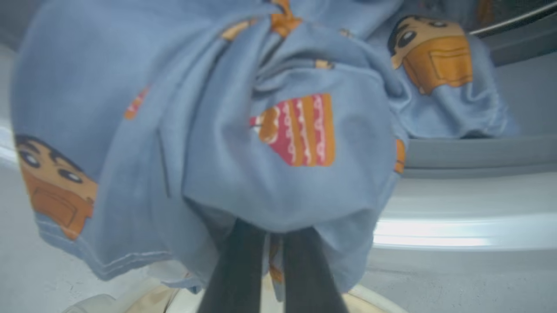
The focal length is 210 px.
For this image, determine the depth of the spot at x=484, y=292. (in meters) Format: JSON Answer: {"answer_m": 0.397}
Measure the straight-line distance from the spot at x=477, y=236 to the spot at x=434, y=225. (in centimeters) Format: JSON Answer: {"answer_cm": 2.6}
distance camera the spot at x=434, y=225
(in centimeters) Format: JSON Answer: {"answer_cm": 15.2}
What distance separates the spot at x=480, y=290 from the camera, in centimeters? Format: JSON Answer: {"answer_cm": 39.9}
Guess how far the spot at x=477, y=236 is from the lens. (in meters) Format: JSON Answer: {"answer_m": 0.140}
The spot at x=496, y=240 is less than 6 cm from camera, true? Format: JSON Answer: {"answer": false}
